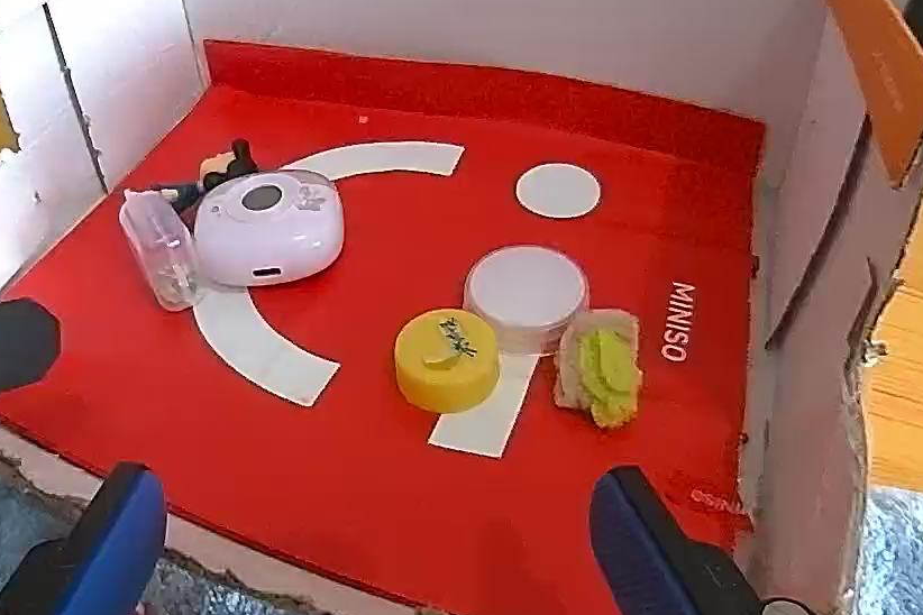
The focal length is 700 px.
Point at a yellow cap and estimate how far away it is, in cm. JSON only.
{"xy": [444, 354], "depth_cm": 19.1}
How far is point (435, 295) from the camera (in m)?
0.225
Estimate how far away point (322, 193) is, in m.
0.230
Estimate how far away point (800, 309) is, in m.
0.178
